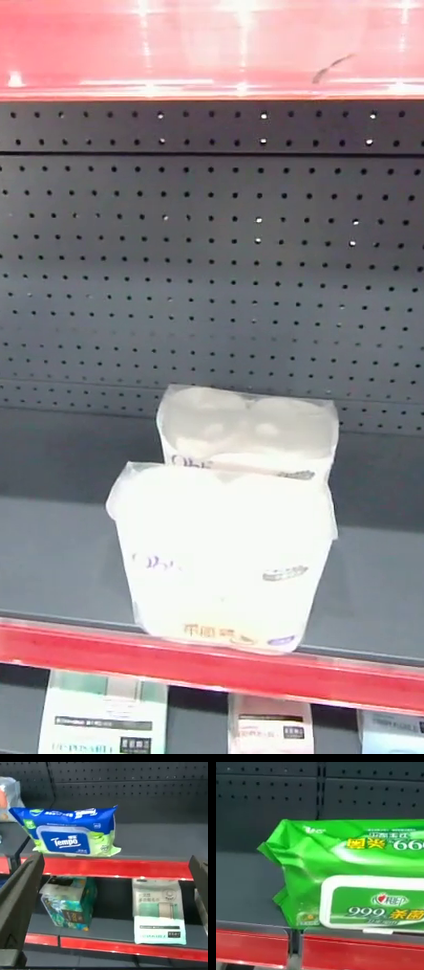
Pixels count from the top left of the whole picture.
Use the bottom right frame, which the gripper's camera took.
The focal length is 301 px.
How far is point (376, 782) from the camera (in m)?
0.49
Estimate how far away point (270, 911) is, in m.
0.34
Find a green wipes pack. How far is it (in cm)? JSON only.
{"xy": [398, 874], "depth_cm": 25.2}
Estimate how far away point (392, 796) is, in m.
0.50
